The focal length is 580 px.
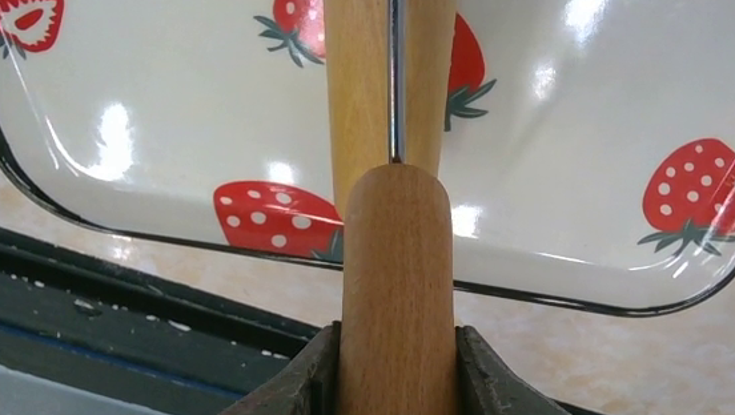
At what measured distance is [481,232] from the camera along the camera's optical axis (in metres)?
0.284

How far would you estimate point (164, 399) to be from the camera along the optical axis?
17.39 inches

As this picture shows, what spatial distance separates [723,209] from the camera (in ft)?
0.821

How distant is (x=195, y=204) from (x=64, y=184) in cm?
6.7

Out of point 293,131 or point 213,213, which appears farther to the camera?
point 213,213

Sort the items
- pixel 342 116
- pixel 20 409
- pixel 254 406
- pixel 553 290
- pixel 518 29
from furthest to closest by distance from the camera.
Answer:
pixel 20 409, pixel 553 290, pixel 518 29, pixel 342 116, pixel 254 406

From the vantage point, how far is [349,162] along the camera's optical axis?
0.199 m

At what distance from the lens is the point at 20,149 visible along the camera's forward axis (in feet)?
0.983

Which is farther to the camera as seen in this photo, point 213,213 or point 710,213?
point 213,213

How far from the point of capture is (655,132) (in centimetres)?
23.4

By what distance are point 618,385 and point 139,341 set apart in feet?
1.060

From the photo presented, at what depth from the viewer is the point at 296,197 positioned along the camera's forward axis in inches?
11.44

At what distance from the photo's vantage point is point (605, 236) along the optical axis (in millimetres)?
272

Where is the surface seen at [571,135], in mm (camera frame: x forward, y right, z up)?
(242, 87, 31)

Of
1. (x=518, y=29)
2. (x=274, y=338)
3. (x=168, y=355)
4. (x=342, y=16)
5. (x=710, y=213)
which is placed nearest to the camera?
(x=342, y=16)

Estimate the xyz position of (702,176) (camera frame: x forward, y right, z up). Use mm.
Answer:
(242, 147, 14)

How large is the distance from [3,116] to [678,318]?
1.180ft

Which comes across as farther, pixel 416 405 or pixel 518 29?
pixel 518 29

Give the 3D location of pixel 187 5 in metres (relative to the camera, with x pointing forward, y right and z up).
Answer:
(0.238, -0.070, 0.078)

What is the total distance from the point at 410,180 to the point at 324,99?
12.0 cm

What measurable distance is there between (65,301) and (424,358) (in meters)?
0.347

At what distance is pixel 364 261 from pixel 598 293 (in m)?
0.206

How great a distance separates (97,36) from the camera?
0.254 metres
